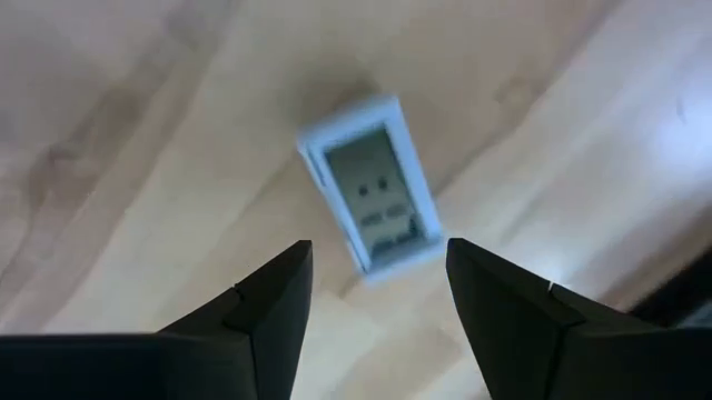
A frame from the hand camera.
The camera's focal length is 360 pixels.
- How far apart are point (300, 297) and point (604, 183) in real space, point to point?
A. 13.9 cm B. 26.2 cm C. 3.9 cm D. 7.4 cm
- A
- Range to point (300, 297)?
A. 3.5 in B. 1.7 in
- A
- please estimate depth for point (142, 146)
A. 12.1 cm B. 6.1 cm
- A
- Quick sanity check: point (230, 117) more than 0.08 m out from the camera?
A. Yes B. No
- A
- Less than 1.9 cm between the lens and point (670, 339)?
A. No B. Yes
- A
